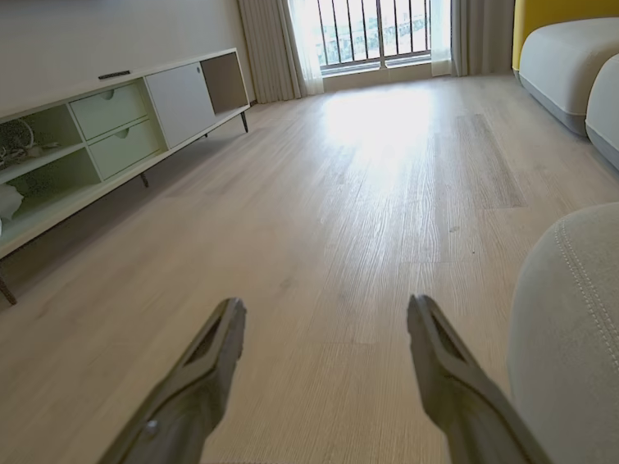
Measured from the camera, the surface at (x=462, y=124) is 1.93m away.
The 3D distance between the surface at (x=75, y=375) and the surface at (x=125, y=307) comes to 0.23m.
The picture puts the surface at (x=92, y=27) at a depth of 1.82m.
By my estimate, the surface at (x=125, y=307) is 1.05m from the camera.
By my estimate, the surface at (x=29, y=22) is 1.53m from the camera.
